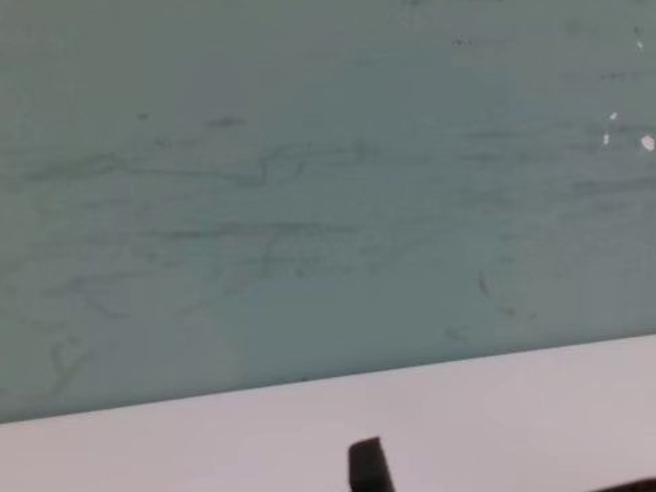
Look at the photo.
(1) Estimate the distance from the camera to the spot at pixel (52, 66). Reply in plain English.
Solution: It's roughly 0.441 m from the lens.
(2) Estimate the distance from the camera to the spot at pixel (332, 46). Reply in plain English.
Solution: It's roughly 0.453 m from the lens.
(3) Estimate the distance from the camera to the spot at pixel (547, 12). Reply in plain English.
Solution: It's roughly 0.459 m from the lens.
